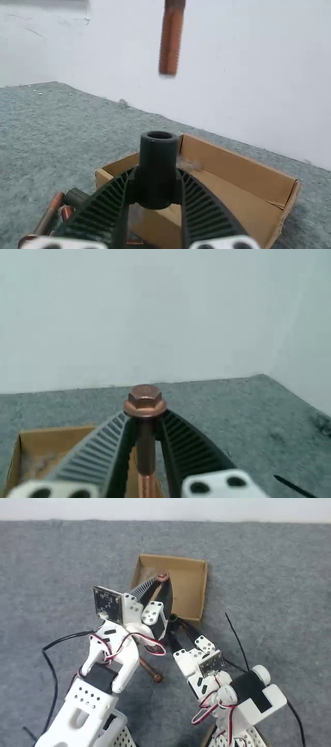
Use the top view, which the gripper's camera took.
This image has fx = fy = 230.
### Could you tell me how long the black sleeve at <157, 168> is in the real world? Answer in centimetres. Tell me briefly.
Taking its longest dimension, the black sleeve at <157, 168> measures about 3.8 cm.

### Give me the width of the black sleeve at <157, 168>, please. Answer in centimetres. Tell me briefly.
The physical width of the black sleeve at <157, 168> comes out to 1.9 cm.

